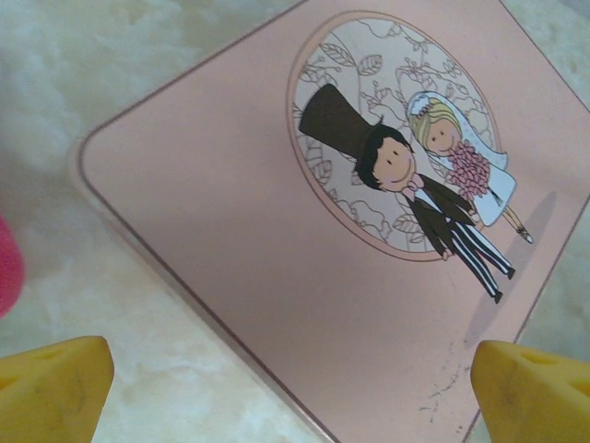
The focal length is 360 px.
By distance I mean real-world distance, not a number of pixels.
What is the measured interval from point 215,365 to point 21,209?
12.5 cm

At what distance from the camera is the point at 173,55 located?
0.736ft

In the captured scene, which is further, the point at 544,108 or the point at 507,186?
the point at 544,108

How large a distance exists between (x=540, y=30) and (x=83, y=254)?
1.542ft

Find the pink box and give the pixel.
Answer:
[277,277]

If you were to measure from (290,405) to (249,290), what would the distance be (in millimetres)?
68

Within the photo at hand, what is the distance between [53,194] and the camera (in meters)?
0.184

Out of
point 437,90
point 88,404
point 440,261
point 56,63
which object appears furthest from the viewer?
point 56,63

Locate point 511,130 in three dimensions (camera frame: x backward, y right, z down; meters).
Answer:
(-0.189, 0.117, -0.049)

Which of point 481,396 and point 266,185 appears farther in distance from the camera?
point 266,185

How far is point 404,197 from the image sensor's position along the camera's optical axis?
155 mm

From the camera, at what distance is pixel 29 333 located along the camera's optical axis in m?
0.168

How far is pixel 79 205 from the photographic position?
0.614 ft

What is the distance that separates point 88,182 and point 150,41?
98 mm

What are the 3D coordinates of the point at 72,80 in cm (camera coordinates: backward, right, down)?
(-20.0, -12.0, -8.0)

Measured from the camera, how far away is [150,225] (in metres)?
0.198

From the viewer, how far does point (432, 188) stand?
0.531 feet

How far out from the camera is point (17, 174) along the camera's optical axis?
0.180 m
